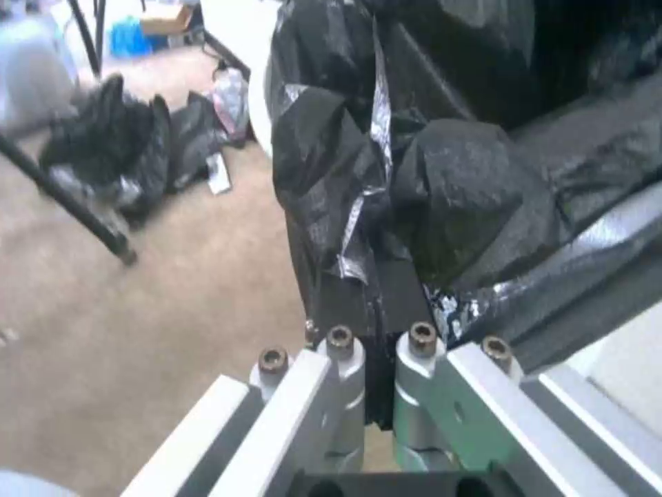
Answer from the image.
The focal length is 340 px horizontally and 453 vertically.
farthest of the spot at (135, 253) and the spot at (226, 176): The spot at (226, 176)
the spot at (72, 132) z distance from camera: 86.9 centimetres
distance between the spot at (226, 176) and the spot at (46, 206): 47.3 centimetres
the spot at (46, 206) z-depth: 89.3 centimetres
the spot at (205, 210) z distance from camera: 89.8 centimetres
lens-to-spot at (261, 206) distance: 91.5 centimetres
